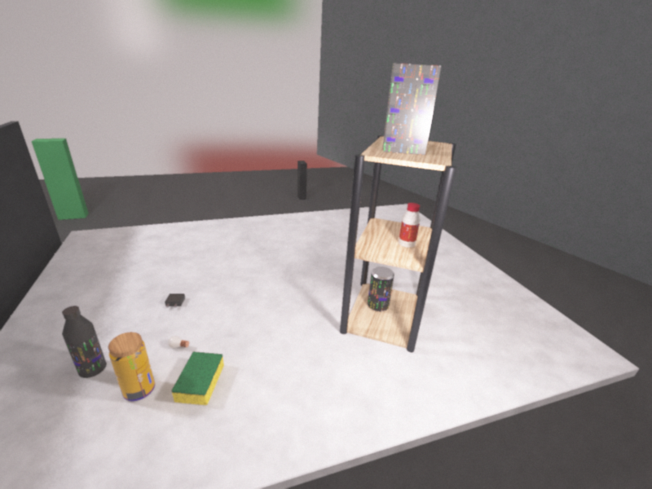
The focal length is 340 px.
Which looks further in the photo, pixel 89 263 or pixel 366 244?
pixel 89 263

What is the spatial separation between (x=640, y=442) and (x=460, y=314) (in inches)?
56.09

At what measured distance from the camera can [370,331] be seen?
94.1 centimetres

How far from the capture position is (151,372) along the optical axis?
735 millimetres

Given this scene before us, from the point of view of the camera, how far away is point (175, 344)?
850 mm

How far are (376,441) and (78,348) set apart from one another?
650 millimetres

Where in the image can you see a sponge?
(198, 378)

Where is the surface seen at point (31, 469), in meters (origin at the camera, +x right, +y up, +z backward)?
(-0.516, -0.393, -0.601)

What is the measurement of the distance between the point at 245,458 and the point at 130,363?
288 mm

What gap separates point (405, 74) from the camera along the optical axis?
2.239 ft

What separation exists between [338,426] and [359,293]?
45.4cm

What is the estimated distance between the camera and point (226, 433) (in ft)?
2.22

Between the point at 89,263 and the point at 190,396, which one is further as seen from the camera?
the point at 89,263

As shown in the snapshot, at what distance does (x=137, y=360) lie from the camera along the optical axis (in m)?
0.69

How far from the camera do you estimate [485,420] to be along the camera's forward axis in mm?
743

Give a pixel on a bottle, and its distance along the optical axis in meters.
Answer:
(410, 226), 0.848 meters

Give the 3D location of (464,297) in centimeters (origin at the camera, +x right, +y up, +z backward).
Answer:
(45.1, -17.3, -111.5)

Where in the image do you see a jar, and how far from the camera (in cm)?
(131,366), 68.0 cm

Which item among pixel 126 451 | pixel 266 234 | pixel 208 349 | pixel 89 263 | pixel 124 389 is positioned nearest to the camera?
pixel 126 451

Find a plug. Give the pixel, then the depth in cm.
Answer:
[174,300], 100.2 cm

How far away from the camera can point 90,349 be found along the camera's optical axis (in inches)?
29.48
